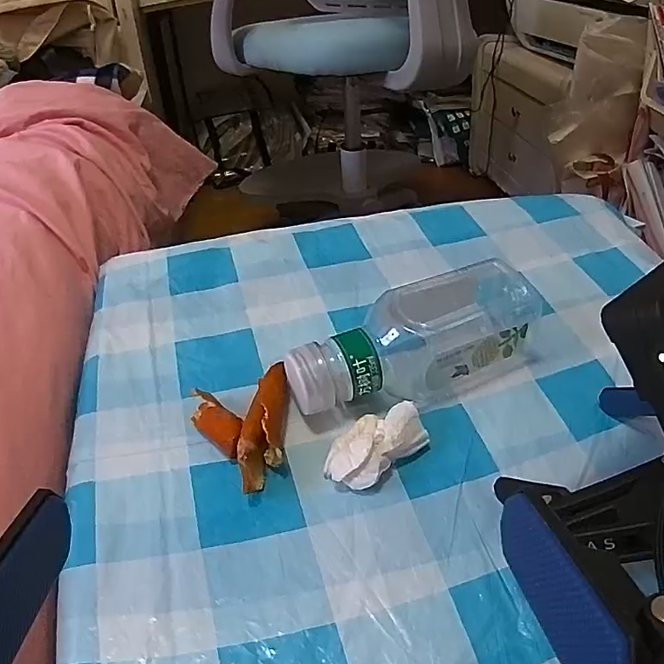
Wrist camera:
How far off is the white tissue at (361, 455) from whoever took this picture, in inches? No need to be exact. approx. 11 in
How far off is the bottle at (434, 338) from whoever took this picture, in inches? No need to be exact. approx. 11 in
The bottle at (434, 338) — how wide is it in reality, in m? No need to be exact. approx. 0.07 m
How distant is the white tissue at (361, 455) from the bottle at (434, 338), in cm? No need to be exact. approx. 8 cm
